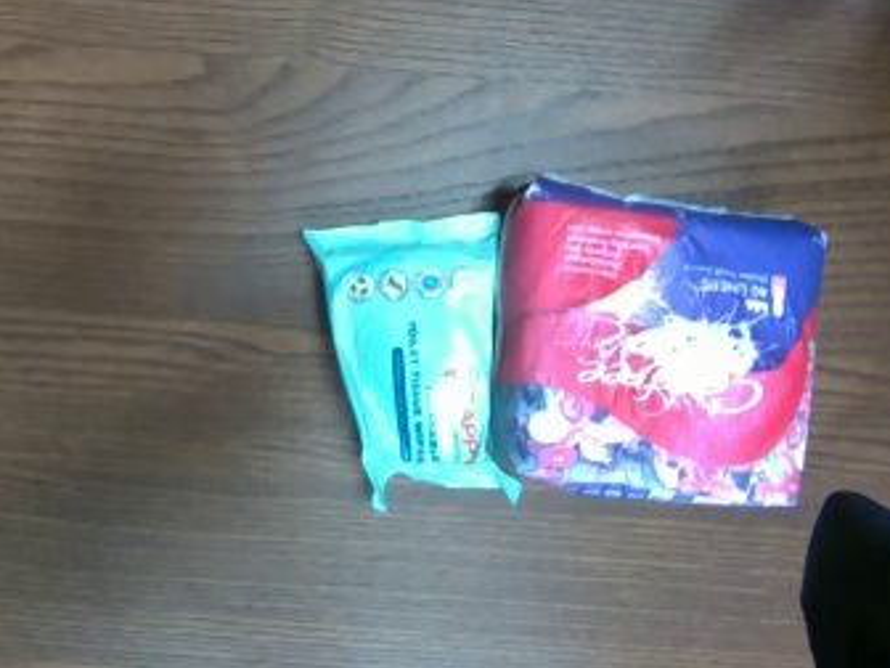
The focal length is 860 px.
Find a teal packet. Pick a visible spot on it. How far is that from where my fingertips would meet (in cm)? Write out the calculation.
Where the fingertips would meet: pixel (332, 542), depth ~ 9.5 cm
Teal packet: pixel (409, 271), depth ~ 37.7 cm
Forward = object depth - fingertip depth = 37.7 - 9.5 = 28.2 cm
Right of the fingertips ~ 3.1 cm
Down from the fingertips ~ -1.9 cm
Distance = sqrt(forward**2 + right**2 + down**2) = sqrt(28.2**2 + 3.1**2 + (-1.9)**2) = 28.4 cm
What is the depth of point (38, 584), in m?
0.394
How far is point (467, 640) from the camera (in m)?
0.403
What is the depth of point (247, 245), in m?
0.400
